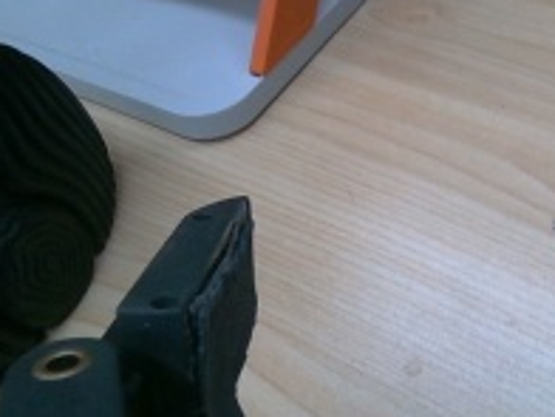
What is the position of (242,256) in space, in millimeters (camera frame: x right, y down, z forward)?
(-5, 7, 93)

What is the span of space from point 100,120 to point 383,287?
14.7cm

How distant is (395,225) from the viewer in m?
0.208

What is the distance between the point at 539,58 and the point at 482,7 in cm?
4.3

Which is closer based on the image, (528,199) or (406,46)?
(528,199)

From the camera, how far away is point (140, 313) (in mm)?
73

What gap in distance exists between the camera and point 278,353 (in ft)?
0.619

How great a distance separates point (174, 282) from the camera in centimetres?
7.9

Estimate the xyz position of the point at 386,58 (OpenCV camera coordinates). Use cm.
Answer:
(4.7, -6.5, 26.1)

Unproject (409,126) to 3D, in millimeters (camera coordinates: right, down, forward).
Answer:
(51, -32, 234)

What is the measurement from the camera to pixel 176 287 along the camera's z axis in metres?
0.078

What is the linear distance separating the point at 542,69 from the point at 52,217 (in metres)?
0.190

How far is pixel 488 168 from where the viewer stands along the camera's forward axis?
214 mm

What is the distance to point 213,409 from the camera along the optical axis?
0.254ft

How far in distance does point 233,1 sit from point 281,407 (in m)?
0.189

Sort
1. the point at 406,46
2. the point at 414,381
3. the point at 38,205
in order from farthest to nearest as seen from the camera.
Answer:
the point at 406,46 → the point at 38,205 → the point at 414,381

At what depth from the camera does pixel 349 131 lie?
0.239 m

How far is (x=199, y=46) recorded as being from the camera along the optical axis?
270 mm

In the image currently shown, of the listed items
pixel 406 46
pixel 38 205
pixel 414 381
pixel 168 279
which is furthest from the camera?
pixel 406 46

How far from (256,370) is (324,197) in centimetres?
6.7

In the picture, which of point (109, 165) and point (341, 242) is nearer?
point (341, 242)

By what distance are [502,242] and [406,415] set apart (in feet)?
0.214

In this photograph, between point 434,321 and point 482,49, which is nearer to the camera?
point 434,321
